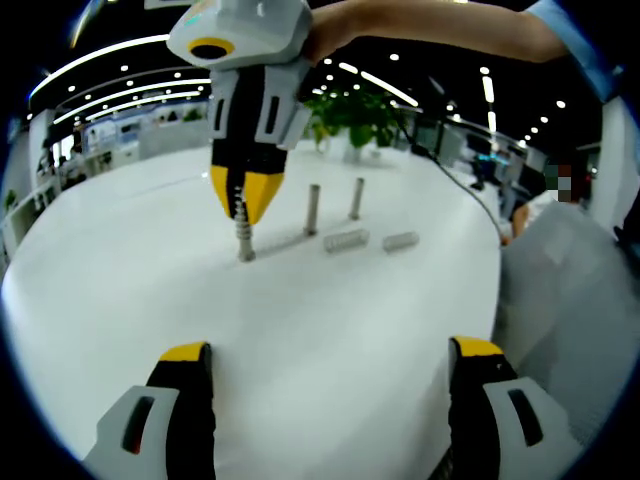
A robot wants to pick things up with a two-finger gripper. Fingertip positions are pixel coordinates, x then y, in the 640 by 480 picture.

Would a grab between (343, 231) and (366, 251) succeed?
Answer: Yes

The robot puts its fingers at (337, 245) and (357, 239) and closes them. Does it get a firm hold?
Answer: No

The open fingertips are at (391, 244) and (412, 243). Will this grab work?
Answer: No

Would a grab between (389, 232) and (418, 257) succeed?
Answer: Yes

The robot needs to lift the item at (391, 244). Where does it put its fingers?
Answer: [[388, 234], [414, 255]]

